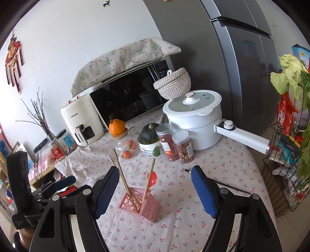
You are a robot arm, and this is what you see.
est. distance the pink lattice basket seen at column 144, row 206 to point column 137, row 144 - 40.1 cm
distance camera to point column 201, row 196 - 8.9 cm
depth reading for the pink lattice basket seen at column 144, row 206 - 25.1 cm
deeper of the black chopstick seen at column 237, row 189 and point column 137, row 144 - point column 137, row 144
